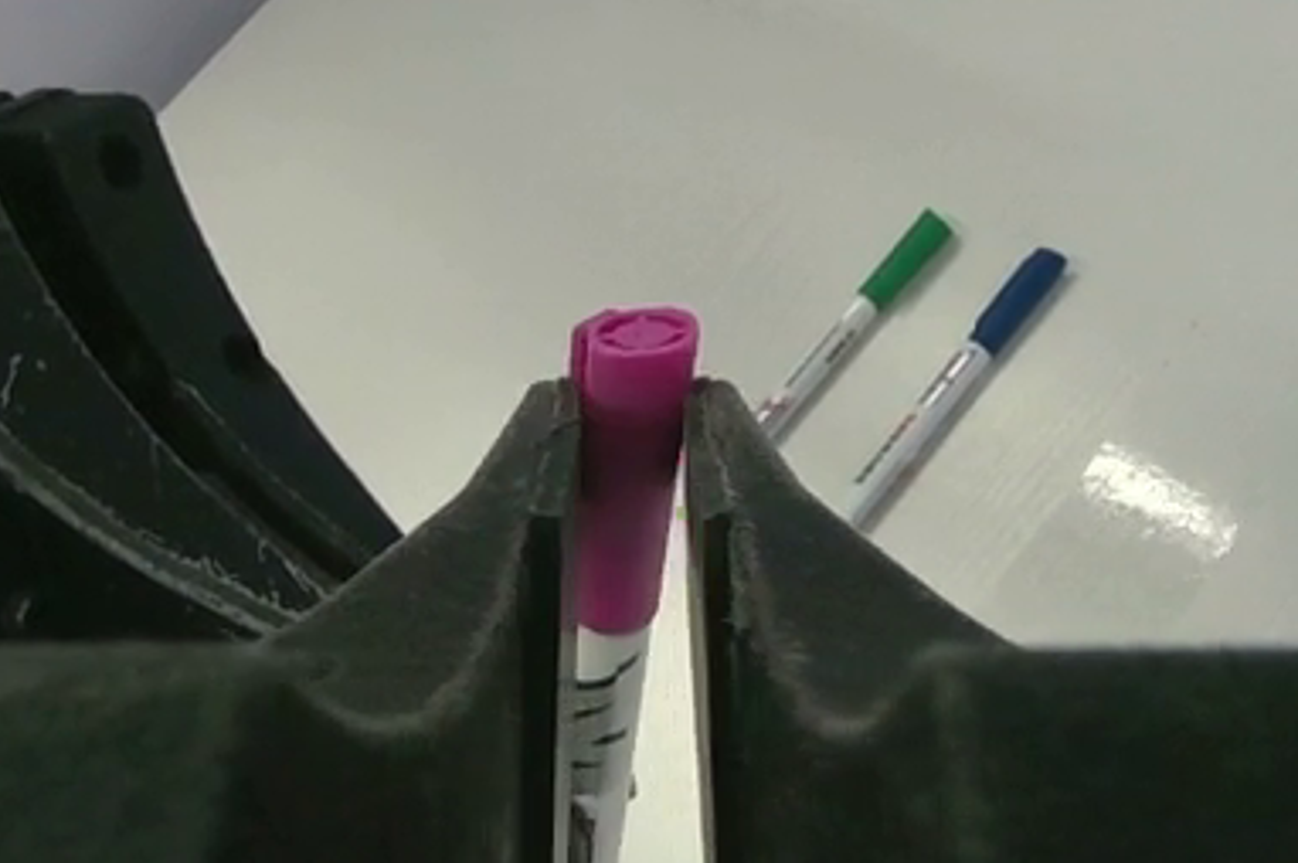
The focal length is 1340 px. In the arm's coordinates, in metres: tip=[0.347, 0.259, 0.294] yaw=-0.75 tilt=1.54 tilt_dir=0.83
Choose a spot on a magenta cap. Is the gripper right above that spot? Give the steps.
Magenta cap: pixel (633, 358)
Going straight down, the gripper lands at: (634, 407)
Error right in the picture: about 0.006 m
Error up in the picture: about -0.002 m
Picture right, in the arm's axes = (cos(yaw), sin(yaw)) = (cos(-0.75), sin(-0.75)) = (0.732, -0.682)
Picture up, in the arm's axes = (-sin(yaw), cos(yaw)) = (0.682, 0.732)
Move = error right * picture right + error up * picture up = 0.006 * (0.732, -0.682) + (-0.002) * (0.682, 0.732) = (0.003, -0.006) m
New position = tip + move = (0.347, 0.259) + (0.003, -0.006) = (0.350, 0.253) m
Distance to move = sqrt(0.003^2 + (-0.006)^2) = 0.007 m
Lined up (within 0.02 m)? 0.007 < 0.02, so yes
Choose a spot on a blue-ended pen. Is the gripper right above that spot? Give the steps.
Blue-ended pen: pixel (949, 392)
Going straight down, the gripper lands at: (634, 407)
Error right in the picture: about -0.012 m, after correcting for the viewing angle (in raw pixels, the point is right of the landing spot)
Error up in the picture: about 0.152 m
Picture right, in the arm's axes = (cos(yaw), sin(yaw)) = (cos(-0.75), sin(-0.75)) = (0.732, -0.682)
Picture up, in the arm's axes = (-sin(yaw), cos(yaw)) = (0.682, 0.732)
Move = error right * picture right + error up * picture up = -0.012 * (0.732, -0.682) + 0.152 * (0.682, 0.732) = (0.095, 0.119) m
New position = tip + move = (0.347, 0.259) + (0.095, 0.119) = (0.442, 0.378) m
Distance to move = sqrt(0.095^2 + 0.119^2) = 0.152 m
Lined up (within 0.02 m)? 0.152 >= 0.02, so no
